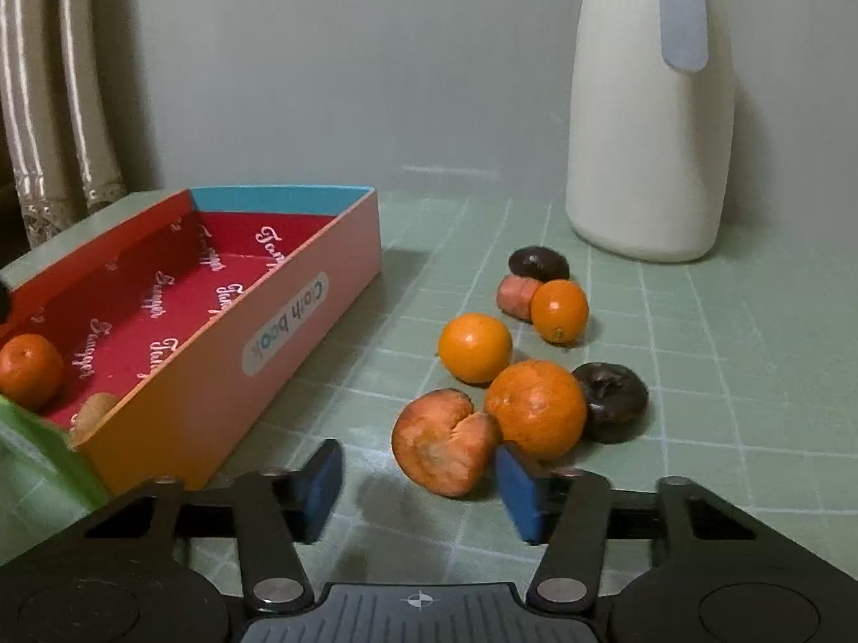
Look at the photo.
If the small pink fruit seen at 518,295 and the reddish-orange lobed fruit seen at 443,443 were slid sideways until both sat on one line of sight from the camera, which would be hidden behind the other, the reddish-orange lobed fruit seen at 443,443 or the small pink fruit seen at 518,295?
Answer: the small pink fruit
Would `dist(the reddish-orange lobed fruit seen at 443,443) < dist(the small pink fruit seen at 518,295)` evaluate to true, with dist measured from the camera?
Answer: yes
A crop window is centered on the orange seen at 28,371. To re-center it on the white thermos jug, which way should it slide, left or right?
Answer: right
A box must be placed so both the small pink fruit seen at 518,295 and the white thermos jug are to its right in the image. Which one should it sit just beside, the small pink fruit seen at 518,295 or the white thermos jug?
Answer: the small pink fruit
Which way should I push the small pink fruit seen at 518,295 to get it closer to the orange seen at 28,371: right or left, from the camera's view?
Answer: left
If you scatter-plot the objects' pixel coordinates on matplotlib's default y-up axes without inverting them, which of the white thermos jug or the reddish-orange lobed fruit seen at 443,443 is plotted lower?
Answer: the white thermos jug
